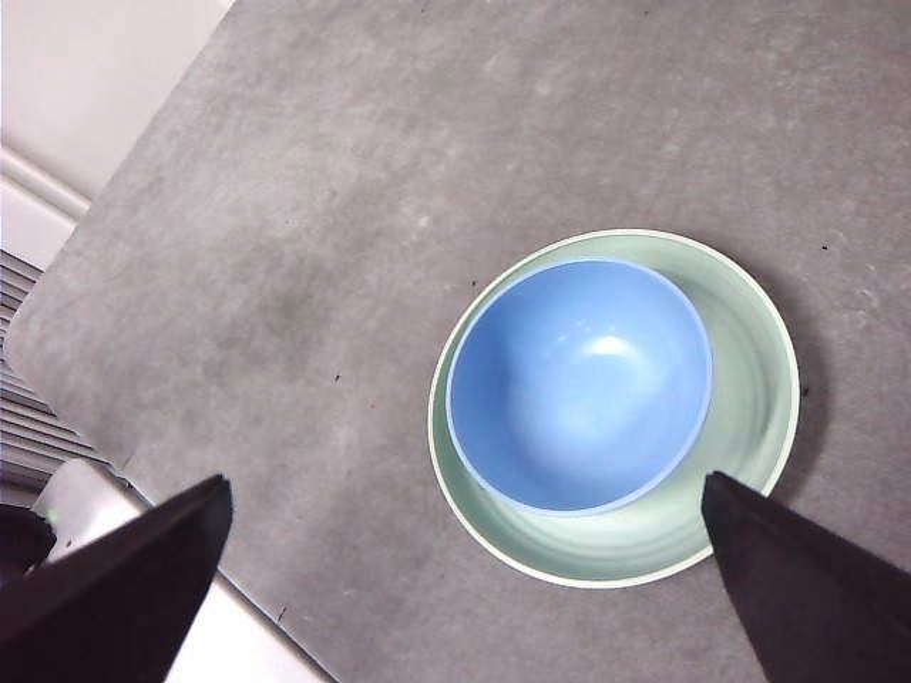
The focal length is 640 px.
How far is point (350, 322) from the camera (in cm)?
48.0
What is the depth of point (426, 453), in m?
0.41
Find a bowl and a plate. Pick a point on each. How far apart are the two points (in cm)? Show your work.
Bowl: at (581, 384), depth: about 37.5 cm
Plate: at (748, 342), depth: about 34.1 cm
Gap across the image: about 8.5 cm
Depth gap = 37.5 - 34.1 = 3.4 cm
Distance = sqrt(gap across the image^2 + depth gap^2) = sqrt(8.5^2 + 3.4^2) = 9.2 cm
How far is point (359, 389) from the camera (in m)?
0.45
